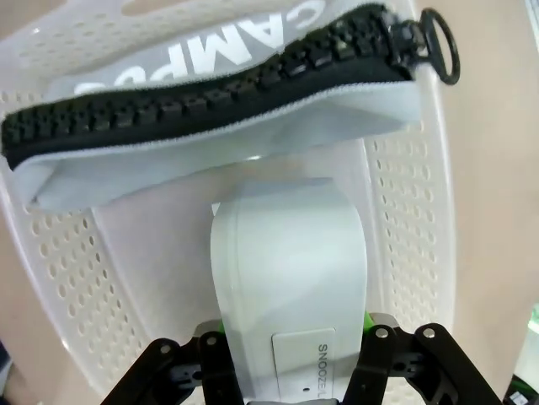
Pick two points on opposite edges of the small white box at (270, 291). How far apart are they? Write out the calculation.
Real size: about 4.6 cm
Opposite edges: (217, 293), (367, 288)
Size in the image = sqrt((367 - 217)^2 + (293 - 288)^2) = 150 px
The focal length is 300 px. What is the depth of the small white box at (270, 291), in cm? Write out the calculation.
Distance = focal length * real size / size in the image = 300 * 4.6 / 150 = 9.2 cm
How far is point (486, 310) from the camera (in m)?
0.261
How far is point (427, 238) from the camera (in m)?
0.162
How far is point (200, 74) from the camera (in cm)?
13.0
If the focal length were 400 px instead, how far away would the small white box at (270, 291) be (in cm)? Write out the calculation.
Distance = focal length * real size / size in the image = 400 * 4.6 / 150 = 12.3 cm
